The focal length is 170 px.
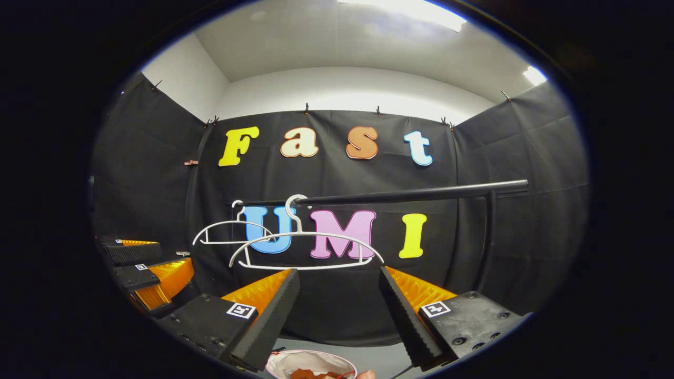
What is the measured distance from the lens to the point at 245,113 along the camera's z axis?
119.1cm

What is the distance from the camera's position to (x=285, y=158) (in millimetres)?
944

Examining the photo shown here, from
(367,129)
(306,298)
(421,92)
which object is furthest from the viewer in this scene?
(421,92)

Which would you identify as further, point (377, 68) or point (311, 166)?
point (377, 68)

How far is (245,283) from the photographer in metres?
0.80

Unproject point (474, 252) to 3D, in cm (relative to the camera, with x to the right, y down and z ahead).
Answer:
(83.2, 40.7, 71.7)

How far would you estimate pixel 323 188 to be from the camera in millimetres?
910

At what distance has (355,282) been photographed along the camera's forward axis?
2.634 ft

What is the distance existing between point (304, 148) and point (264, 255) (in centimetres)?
74.0

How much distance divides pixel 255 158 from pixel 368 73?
5.053ft

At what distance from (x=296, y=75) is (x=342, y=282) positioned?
6.945 ft

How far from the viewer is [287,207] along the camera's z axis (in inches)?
13.92

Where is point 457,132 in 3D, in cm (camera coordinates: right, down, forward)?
(97.7, -57.0, 104.1)

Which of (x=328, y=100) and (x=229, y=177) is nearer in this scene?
(x=229, y=177)

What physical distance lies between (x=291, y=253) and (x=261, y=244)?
0.18m

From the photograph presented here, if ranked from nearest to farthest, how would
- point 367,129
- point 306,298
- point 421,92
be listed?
point 306,298
point 367,129
point 421,92

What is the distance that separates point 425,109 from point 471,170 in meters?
0.78

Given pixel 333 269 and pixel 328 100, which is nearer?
pixel 333 269

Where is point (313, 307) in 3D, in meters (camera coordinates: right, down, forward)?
(-0.148, 0.748, 0.764)

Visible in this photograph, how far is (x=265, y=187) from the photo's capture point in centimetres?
89.4

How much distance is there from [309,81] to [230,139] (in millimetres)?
1041

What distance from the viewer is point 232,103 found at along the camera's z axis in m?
1.19

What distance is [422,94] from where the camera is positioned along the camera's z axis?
127.1 centimetres
